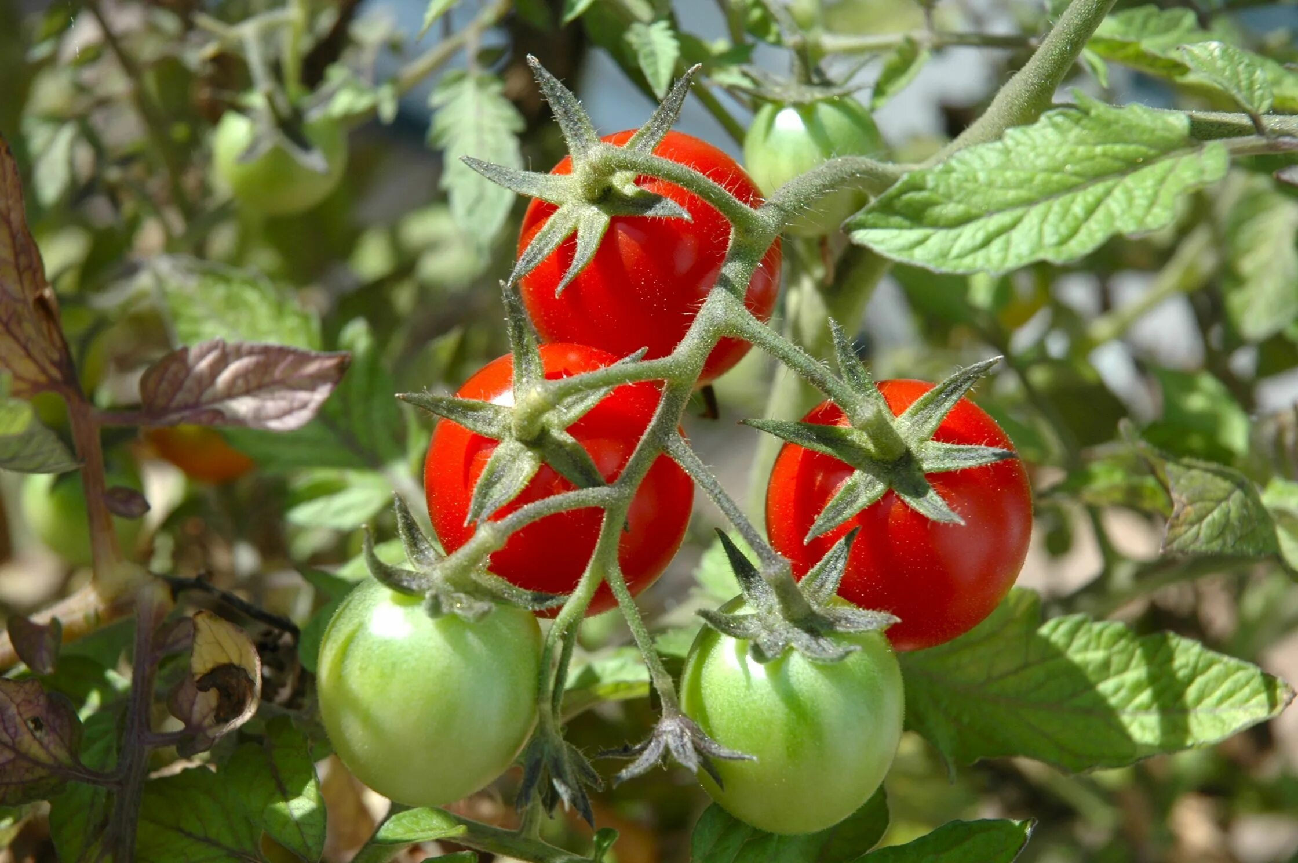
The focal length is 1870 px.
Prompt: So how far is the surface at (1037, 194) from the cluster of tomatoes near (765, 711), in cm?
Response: Approximately 7.0cm

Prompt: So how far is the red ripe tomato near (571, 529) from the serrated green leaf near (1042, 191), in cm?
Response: Approximately 7.0cm

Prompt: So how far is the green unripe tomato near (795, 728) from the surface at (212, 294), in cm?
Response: Approximately 12.7cm

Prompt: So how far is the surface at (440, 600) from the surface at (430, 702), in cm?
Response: Approximately 1.1cm

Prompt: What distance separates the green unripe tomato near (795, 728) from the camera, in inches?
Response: Approximately 8.2in

